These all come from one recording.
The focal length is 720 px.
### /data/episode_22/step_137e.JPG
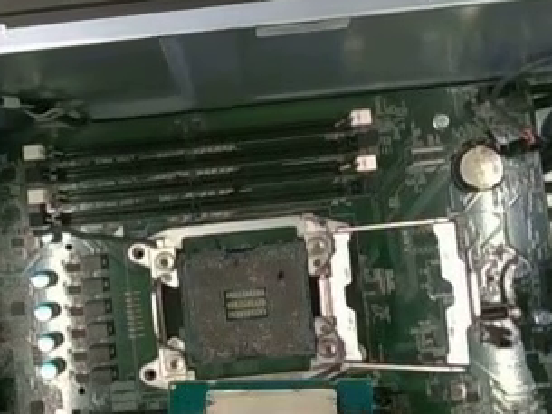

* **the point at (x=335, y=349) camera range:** 32.4 cm
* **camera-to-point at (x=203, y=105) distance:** 32.7 cm
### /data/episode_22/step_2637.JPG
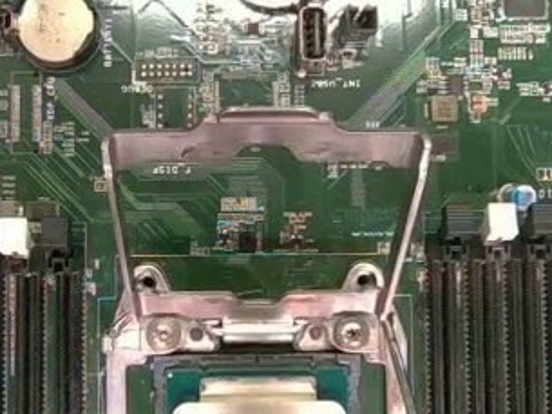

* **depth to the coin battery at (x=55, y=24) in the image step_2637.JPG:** 17.7 cm
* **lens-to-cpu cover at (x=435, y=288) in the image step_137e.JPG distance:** 33.5 cm
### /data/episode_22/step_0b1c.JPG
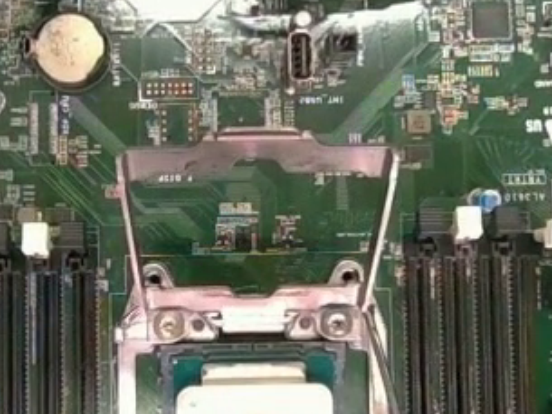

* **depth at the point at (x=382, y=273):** 20.8 cm
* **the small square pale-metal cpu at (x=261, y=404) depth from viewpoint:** 19.6 cm
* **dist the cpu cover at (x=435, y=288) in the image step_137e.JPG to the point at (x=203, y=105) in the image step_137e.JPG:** 13.5 cm
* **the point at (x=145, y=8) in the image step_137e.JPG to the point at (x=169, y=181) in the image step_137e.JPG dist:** 15.1 cm
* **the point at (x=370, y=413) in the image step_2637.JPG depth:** 18.3 cm
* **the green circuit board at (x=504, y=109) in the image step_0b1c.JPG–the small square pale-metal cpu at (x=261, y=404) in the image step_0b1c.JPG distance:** 10.9 cm
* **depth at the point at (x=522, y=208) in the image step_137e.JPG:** 33.9 cm
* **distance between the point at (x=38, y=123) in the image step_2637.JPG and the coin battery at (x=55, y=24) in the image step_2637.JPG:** 2.6 cm
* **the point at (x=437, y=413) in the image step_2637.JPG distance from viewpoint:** 18.4 cm
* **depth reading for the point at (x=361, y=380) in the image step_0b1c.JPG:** 20.4 cm
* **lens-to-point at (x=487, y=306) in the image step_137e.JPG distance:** 33.5 cm
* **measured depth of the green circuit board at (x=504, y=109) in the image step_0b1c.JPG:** 21.3 cm
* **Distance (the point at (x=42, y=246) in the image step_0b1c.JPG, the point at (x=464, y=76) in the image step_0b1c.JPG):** 12.9 cm
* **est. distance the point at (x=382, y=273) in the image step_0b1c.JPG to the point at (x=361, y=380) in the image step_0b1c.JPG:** 3.1 cm
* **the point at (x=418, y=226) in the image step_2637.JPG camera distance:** 18.5 cm
